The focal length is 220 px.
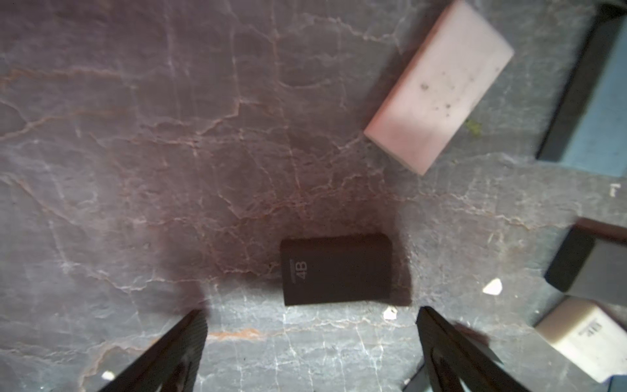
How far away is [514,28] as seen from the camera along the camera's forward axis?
0.07 metres

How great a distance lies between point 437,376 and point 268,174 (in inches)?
3.75

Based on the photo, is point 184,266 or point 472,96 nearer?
point 472,96

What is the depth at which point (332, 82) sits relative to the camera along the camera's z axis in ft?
0.26

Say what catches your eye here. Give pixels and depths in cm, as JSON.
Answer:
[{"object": "desk", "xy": [136, 136], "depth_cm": 8.1}, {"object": "black eraser", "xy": [335, 270], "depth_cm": 8.6}]

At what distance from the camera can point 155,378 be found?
2.60 inches

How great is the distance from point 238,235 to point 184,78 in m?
0.06

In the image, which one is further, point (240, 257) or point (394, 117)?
point (240, 257)

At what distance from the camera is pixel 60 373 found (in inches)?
4.29

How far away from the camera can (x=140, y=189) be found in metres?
0.09

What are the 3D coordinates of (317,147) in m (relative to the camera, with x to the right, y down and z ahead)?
(0.002, -0.017, 0.084)

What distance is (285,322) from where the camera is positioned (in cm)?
10.4

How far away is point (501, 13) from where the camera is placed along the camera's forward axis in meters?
0.07

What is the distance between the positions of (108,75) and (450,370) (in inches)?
6.17

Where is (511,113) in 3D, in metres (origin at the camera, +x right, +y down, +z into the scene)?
(0.075, -0.028, 0.082)

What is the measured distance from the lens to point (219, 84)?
78 millimetres

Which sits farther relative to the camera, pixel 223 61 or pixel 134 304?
pixel 134 304

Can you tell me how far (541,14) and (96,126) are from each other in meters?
0.16
